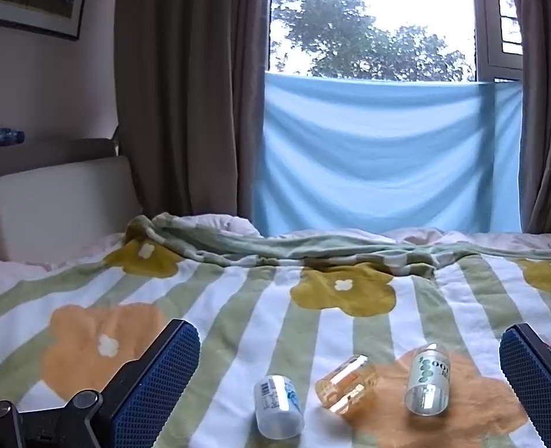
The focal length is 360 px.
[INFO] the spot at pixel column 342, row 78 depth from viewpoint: 1.31m
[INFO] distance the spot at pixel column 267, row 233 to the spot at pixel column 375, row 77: 0.76m
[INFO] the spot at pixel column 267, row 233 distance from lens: 1.47m
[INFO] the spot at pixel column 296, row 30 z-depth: 1.29m
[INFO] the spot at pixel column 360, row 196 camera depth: 1.35m
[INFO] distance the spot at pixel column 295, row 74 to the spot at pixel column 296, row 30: 0.20m
